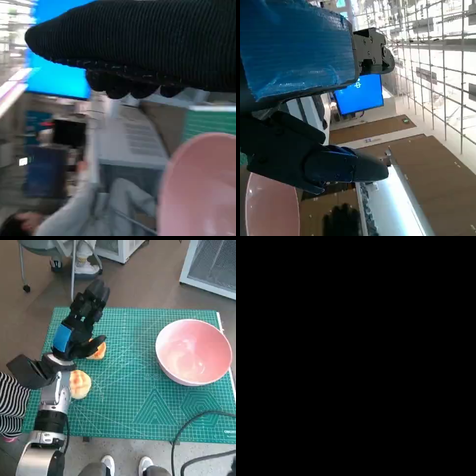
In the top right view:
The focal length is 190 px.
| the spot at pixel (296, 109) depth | 1.14 meters |
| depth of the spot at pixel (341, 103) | 1.51 meters |
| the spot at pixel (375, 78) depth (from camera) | 1.48 meters |
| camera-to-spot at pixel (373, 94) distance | 1.53 meters |
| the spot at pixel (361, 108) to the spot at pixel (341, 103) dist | 0.17 meters |
